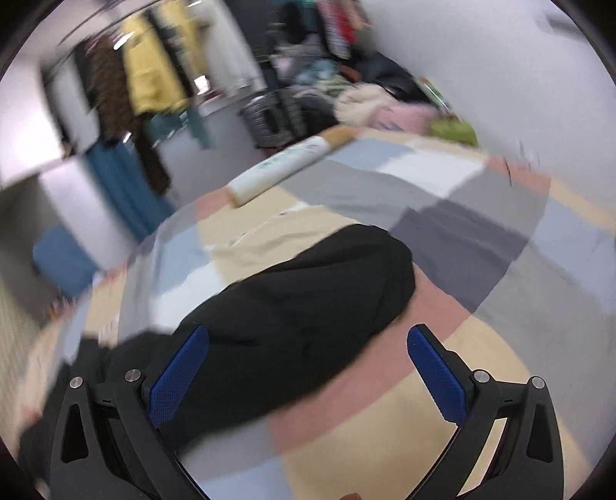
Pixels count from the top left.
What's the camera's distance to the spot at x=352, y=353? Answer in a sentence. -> The camera sees the spot at x=352, y=353 at a depth of 0.203 meters.
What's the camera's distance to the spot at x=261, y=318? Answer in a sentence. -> The camera sees the spot at x=261, y=318 at a depth of 0.200 meters.
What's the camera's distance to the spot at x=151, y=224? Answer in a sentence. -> The camera sees the spot at x=151, y=224 at a depth of 1.717 meters.
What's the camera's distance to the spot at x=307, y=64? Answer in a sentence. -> The camera sees the spot at x=307, y=64 at a depth of 1.314 meters.
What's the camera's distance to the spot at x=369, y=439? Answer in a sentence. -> The camera sees the spot at x=369, y=439 at a depth of 0.152 meters.
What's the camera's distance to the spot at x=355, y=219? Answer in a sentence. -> The camera sees the spot at x=355, y=219 at a depth of 0.382 meters.
